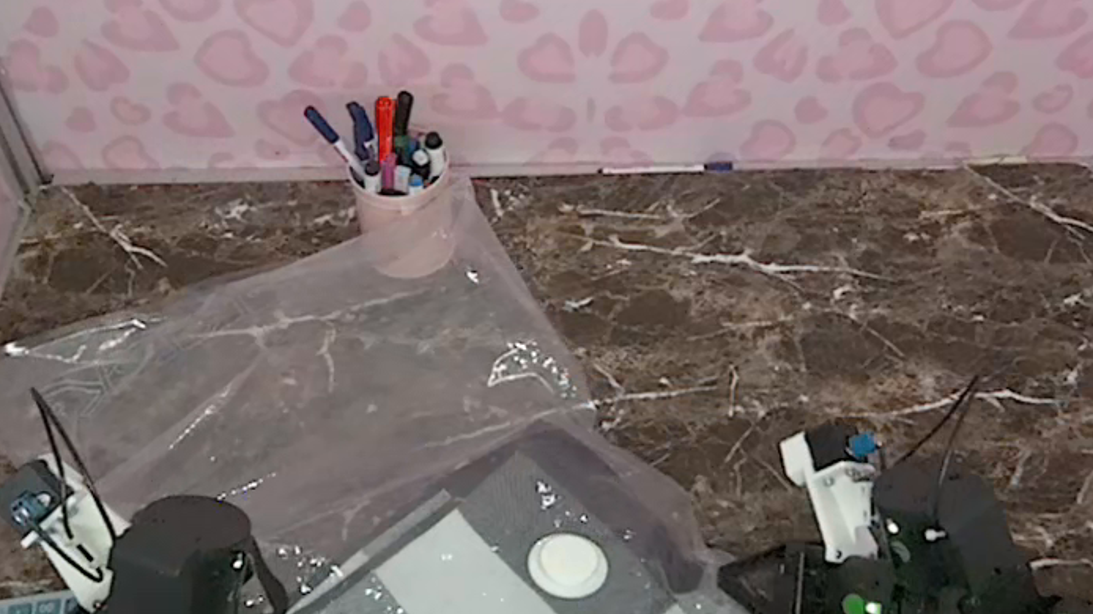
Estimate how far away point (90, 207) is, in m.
1.22
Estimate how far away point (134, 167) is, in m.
1.27
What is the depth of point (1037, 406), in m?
1.05
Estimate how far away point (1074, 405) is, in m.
1.05
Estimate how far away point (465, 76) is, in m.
1.19
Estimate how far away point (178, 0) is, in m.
1.11
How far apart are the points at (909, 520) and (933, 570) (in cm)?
2.9
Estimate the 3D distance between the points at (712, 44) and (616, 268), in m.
0.24
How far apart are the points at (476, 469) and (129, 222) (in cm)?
53.4
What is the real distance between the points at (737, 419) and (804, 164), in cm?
33.5
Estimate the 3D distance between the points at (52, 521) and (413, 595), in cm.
25.7
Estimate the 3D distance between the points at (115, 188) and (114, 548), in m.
0.73
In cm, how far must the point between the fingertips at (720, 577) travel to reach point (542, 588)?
13.4
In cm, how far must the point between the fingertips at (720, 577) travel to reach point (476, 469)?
19.3
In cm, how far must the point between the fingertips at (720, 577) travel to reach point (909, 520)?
21.1
